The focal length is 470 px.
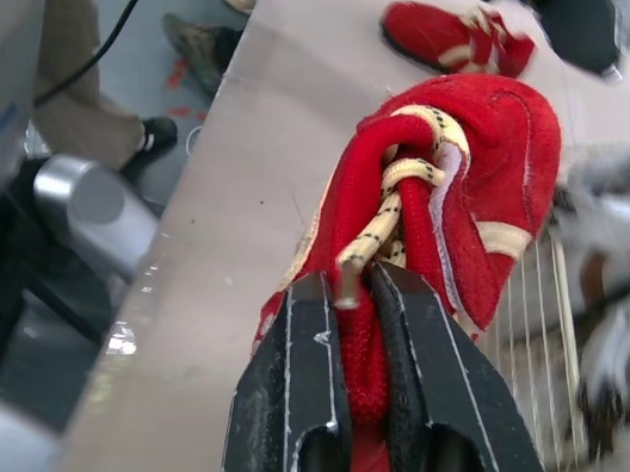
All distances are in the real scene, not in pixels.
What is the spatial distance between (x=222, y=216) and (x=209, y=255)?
0.035 metres

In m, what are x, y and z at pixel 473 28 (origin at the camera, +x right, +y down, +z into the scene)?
(0.165, -0.218, 0.486)

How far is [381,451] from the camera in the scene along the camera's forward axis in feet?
0.253

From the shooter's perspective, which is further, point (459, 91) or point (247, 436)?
point (459, 91)

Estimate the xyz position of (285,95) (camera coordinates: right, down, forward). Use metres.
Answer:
(-0.027, -0.130, 0.433)

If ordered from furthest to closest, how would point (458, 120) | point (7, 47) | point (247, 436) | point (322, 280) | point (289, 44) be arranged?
point (289, 44), point (7, 47), point (458, 120), point (322, 280), point (247, 436)

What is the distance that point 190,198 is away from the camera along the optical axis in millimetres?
353

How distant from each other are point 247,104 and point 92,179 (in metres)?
0.171

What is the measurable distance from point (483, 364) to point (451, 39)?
491 mm

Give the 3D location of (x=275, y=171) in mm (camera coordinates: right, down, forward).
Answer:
(-33, -54, 387)

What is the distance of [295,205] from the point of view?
0.376 metres

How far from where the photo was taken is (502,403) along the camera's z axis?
63 mm

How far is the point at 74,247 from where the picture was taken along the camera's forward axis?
45.9 cm

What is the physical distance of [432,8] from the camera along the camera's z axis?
0.509 meters

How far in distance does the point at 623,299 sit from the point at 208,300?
9.43 inches

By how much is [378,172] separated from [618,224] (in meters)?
0.171

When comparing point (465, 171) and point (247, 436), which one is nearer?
point (247, 436)

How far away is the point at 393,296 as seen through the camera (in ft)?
0.259

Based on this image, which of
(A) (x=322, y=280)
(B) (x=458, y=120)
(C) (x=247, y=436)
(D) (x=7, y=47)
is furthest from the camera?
(D) (x=7, y=47)

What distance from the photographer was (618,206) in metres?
0.217

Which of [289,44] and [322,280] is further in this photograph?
[289,44]

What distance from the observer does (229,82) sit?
0.423 metres

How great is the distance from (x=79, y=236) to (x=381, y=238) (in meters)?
0.424
